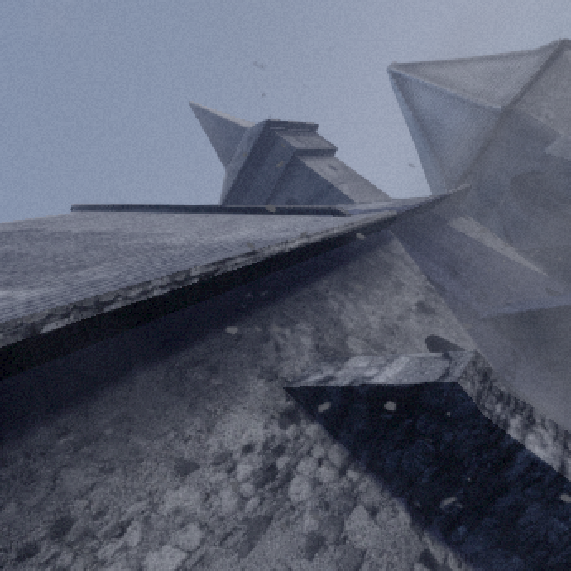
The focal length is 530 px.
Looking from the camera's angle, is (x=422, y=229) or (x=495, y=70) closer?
(x=422, y=229)

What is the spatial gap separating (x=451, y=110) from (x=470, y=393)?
43.1ft

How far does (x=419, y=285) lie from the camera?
25.9 feet

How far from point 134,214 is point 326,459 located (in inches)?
334

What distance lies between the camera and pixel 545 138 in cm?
1306

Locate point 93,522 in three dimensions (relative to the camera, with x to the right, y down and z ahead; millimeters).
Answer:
(-1054, 1288, 3205)

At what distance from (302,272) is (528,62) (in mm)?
11749

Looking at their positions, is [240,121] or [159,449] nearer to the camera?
[159,449]

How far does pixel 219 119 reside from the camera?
2276cm

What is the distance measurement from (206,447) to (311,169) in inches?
678

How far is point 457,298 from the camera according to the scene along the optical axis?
818 cm

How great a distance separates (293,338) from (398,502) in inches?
69.5

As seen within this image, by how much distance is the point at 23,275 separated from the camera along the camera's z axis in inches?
232

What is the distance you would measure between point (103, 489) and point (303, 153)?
18592 millimetres

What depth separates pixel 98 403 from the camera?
3.80 meters

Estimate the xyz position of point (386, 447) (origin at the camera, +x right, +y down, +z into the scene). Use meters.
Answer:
(0.82, 1.26, 4.35)

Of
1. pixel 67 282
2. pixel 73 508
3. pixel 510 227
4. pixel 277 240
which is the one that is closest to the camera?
pixel 73 508

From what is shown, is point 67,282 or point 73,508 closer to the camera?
point 73,508

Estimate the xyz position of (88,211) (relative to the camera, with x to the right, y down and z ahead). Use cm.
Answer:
(-460, -183, 1268)

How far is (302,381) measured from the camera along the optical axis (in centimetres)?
477

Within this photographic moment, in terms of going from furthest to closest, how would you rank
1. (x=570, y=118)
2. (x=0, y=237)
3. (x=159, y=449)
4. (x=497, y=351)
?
(x=570, y=118) > (x=0, y=237) > (x=497, y=351) > (x=159, y=449)

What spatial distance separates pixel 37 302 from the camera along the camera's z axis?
184 inches

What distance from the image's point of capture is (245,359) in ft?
15.8
